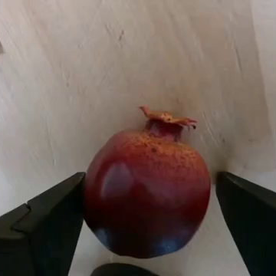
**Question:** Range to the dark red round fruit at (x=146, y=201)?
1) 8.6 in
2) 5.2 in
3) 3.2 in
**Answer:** 3

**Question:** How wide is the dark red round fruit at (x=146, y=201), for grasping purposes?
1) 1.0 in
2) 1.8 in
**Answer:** 2

